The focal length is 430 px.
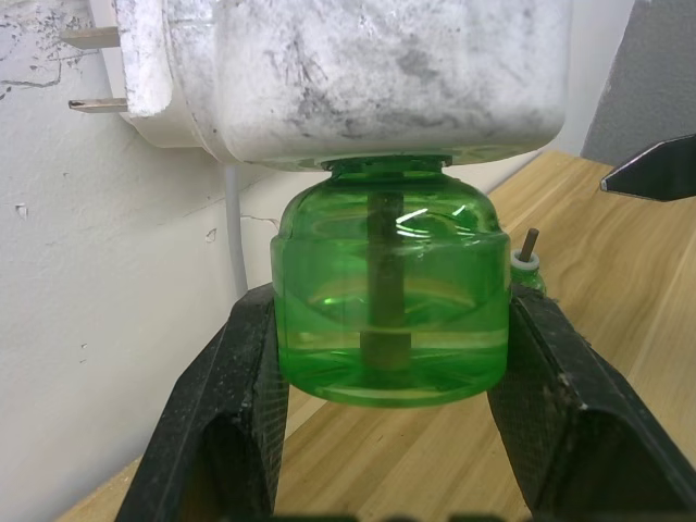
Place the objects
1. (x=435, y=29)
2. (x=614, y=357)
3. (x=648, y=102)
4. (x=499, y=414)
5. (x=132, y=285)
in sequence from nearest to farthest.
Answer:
(x=435, y=29)
(x=499, y=414)
(x=132, y=285)
(x=614, y=357)
(x=648, y=102)

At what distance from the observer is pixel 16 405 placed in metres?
0.19

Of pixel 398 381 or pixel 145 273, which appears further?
pixel 145 273

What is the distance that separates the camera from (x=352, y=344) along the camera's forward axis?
0.209 ft

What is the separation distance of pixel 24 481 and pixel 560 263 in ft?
1.32

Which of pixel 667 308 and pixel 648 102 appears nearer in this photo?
pixel 667 308

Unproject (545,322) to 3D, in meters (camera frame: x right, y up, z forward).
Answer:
(0.032, -0.010, 0.070)

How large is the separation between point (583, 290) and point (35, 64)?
37.6cm

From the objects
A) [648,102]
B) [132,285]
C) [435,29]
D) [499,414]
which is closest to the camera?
[435,29]

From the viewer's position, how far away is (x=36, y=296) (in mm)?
176

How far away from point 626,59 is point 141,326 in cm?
77.4

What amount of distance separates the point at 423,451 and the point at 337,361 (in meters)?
0.21

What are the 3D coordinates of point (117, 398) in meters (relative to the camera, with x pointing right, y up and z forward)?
(-0.121, -0.074, 0.227)

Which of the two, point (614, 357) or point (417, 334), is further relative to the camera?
point (614, 357)

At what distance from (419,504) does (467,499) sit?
0.083ft

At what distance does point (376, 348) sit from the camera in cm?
6.3

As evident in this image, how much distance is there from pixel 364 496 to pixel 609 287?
0.27 meters

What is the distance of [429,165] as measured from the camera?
0.218ft

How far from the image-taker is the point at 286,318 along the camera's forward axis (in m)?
0.07

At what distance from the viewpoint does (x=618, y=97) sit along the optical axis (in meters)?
0.69

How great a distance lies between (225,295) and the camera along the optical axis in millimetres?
253

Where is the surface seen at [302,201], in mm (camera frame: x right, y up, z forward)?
(-7, 9, 70)

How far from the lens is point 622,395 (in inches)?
2.29
